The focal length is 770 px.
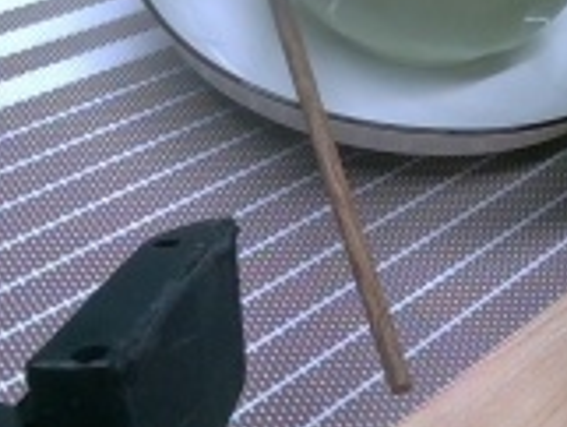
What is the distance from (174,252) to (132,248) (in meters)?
0.127

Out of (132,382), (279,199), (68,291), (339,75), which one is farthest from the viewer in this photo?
(339,75)

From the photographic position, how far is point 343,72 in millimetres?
255

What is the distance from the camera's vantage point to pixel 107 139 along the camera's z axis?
24.2 cm

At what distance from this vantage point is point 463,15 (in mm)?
216

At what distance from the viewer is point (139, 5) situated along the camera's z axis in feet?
0.939

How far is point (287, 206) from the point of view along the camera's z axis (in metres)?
0.226

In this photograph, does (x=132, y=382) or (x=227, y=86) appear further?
(x=227, y=86)

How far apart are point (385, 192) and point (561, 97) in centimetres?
6.9

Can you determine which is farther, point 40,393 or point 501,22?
point 501,22

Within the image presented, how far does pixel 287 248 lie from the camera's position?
216mm

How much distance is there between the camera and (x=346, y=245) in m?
0.170

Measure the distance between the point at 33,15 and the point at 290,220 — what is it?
0.125 meters

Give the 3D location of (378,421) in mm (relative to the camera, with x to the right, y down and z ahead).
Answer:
(23, 50, 182)

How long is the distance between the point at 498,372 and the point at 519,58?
0.397 ft

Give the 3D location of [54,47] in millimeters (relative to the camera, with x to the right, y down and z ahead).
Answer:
(-74, -54, 269)

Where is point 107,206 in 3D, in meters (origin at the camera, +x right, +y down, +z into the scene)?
(-0.048, -0.002, 0.225)

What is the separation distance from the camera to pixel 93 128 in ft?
0.804

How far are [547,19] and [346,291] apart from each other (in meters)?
0.108

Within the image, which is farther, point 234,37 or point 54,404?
point 234,37

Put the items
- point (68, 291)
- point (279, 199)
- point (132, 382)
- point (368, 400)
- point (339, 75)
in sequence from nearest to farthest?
point (132, 382) → point (368, 400) → point (68, 291) → point (279, 199) → point (339, 75)

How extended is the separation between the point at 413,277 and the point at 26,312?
99 mm

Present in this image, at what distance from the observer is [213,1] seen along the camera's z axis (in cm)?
27.5
